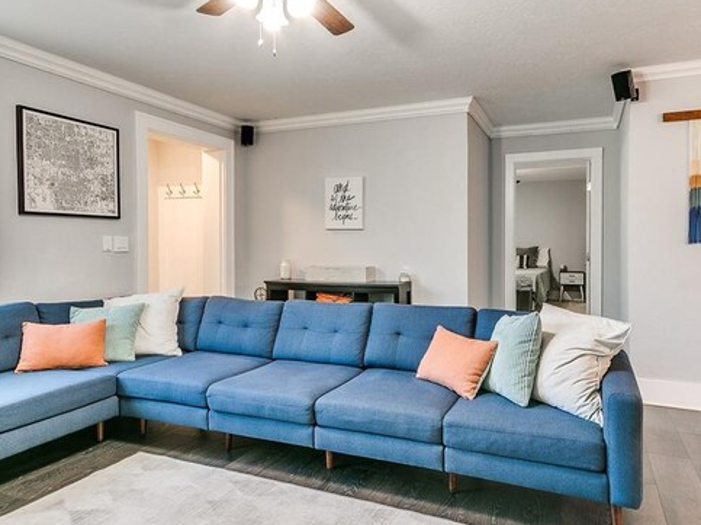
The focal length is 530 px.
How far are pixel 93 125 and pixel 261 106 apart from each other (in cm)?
158

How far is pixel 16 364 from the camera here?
3.03m

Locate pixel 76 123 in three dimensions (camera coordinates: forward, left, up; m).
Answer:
(3.81, 2.01, 1.01)

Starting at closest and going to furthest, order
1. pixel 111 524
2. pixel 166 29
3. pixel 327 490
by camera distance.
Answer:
pixel 111 524 < pixel 327 490 < pixel 166 29

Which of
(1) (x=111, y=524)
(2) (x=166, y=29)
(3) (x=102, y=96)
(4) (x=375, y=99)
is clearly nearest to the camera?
(1) (x=111, y=524)

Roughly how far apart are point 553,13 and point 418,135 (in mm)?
1991

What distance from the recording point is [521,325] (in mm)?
2607

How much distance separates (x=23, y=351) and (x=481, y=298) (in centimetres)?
422

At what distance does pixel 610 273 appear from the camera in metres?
5.55

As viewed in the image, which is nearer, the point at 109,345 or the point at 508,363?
the point at 508,363

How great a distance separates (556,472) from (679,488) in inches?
36.2

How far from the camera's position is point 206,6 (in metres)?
2.45

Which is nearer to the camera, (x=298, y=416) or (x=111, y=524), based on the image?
(x=111, y=524)

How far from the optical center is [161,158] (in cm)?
624

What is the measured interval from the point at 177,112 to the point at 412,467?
3706 mm

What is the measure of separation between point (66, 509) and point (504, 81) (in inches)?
162

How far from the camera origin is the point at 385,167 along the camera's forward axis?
5.14 metres

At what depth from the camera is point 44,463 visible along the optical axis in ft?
9.08

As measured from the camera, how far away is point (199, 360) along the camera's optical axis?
3.36 m

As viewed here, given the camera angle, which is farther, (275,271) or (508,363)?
(275,271)

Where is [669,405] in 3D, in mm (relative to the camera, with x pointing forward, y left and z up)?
(3994, -2347, -1059)

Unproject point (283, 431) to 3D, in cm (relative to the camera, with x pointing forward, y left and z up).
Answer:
(269, 35, -87)

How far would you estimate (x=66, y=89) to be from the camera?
3.77 metres
